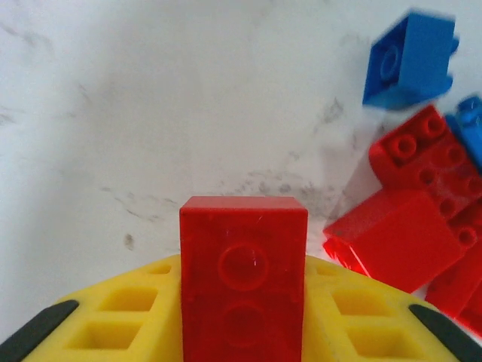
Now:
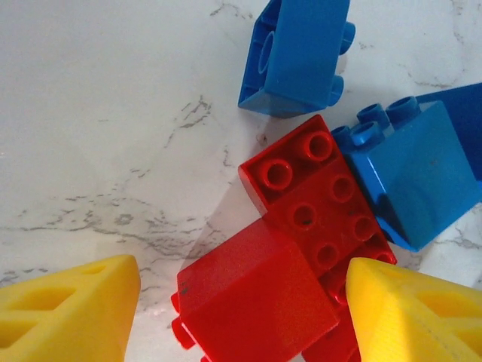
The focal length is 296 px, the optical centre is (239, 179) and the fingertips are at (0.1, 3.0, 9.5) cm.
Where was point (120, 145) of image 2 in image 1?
[281, 135]
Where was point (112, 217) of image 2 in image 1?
[277, 186]
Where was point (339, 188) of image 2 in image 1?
[452, 155]
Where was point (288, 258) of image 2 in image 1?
[422, 203]
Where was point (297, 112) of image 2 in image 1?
[414, 103]
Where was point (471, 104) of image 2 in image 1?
out of view
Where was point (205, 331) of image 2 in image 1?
[365, 252]
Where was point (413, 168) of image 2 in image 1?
out of view
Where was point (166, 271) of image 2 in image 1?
[314, 228]
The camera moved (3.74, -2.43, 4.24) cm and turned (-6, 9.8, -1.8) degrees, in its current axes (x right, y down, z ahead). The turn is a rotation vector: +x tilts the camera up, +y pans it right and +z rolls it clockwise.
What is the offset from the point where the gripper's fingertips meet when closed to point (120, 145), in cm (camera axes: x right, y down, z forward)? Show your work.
Match in image 1: (281, 135)
Lens distortion: small
Without the rotation = (281, 135) rotated by (6, -9.8, 1.8) degrees = (232, 104)
Shift in x = 232 − 120 = 112 px
Pixels from centre = 232 − 239 = -7 px
Depth = (focal length × move right − pixels from centre × move ahead) / shift = (296 × 3.74 − (-7) × 4.24) / 112 = (1107.04 − (-29.68)) / 112 = 1136.72 / 112 = 10.1 cm
Right of the camera = (x − centre x) × depth / focal length = (120 − 239) × 10.1 / 296 = -4.1 cm
Down from the camera = (y − centre y) × depth / focal length = (145 − 179) × 10.1 / 296 = -1.2 cm
From the fingertips = (right, down, depth) − fingertips = (-4.1, -1.2, 10.1) − (0.1, 3.0, 9.5) = (-4.2, -4.2, 0.6) cm
If I closed now, would that point be between the fingertips? no
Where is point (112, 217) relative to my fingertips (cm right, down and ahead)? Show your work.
Match in image 1: (277, 186)
Lens distortion: small
Without the rotation = (277, 186) rotated by (6, -9.8, 1.8) degrees = (226, 155)
Shift in x = 226 − 112 = 114 px
Pixels from centre = 226 − 239 = -13 px
Depth = (focal length × move right − pixels from centre × move ahead) / shift = (296 × 3.74 − (-13) × 4.24) / 114 = (1107.04 − (-55.12)) / 114 = 1162.16 / 114 = 10.2 cm
Right of the camera = (x − centre x) × depth / focal length = (112 − 239) × 10.2 / 296 = -4.4 cm
Down from the camera = (y − centre y) × depth / focal length = (217 − 179) × 10.2 / 296 = 1.3 cm
From the fingertips = (right, down, depth) − fingertips = (-4.4, 1.3, 10.2) − (0.1, 3.0, 9.5) = (-4.5, -1.7, 0.7) cm
If I closed now, would that point be between the fingertips? maybe
